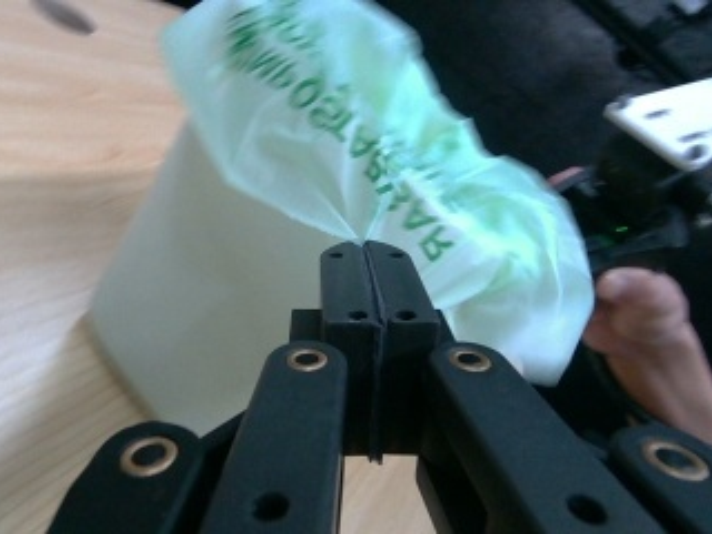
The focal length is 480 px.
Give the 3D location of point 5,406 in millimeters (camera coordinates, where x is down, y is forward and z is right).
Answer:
(51, 165, -128)

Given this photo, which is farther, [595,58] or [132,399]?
[595,58]

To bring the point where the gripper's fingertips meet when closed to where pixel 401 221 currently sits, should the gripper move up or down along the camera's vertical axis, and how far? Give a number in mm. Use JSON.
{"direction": "up", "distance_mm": 19}

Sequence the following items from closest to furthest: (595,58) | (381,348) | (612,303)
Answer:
(381,348)
(612,303)
(595,58)

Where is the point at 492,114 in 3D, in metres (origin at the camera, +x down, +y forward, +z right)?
(-0.385, 1.248, 0.342)

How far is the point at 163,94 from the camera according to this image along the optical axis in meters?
0.41

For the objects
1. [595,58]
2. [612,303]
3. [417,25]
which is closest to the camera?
[612,303]

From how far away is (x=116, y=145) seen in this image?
31.3 centimetres

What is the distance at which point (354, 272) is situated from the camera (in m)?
0.10

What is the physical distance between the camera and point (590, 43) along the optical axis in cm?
113.4

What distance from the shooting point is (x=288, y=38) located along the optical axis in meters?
0.14

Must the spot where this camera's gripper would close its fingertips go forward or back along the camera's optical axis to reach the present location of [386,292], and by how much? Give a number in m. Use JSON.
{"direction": "back", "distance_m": 0.024}

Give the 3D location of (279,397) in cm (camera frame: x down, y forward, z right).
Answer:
(1.8, 6.4, -1.0)

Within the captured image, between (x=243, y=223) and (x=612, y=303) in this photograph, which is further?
(x=612, y=303)

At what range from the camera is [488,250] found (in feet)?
0.44

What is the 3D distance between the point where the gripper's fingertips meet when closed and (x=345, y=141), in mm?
44

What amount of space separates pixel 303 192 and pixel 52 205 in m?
0.18

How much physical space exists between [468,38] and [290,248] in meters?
1.26

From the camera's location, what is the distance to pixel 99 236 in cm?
24.9

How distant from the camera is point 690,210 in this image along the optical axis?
27.1 centimetres

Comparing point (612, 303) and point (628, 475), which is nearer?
point (628, 475)

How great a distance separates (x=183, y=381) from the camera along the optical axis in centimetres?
18.6

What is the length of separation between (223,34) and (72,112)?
0.729 feet

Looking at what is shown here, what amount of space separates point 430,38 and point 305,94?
1.27m

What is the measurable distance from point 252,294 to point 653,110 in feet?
0.77

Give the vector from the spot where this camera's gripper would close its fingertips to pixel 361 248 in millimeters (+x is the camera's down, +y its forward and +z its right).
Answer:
(-11, 3, 0)
